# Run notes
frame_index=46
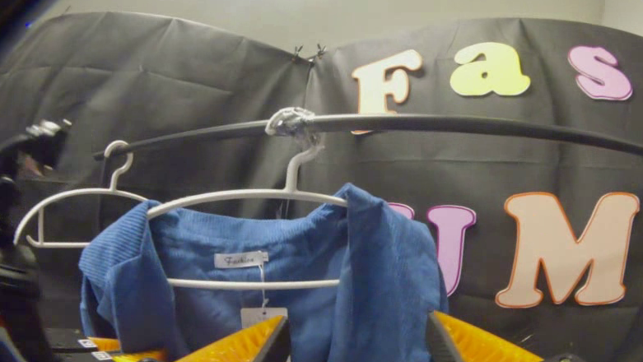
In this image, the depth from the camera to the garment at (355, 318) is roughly 231 millimeters.
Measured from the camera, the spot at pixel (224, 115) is 811 millimeters away.
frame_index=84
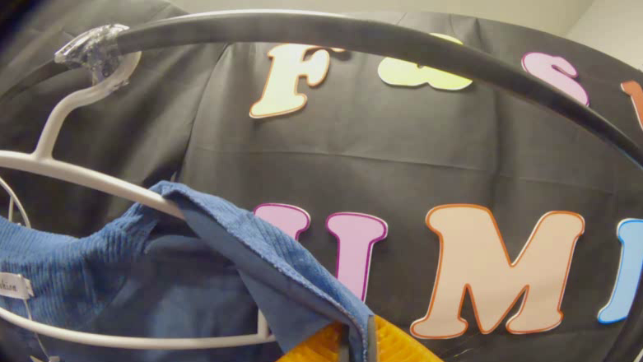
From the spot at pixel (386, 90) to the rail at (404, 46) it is 521 millimeters.
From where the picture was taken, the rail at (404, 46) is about 92 millimeters away.
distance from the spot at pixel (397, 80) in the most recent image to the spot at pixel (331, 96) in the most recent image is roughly 165 millimeters
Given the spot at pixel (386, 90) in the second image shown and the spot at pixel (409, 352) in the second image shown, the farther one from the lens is the spot at pixel (386, 90) in the second image shown.
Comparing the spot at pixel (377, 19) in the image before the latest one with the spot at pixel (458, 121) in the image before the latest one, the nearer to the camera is the spot at pixel (458, 121) in the image before the latest one.
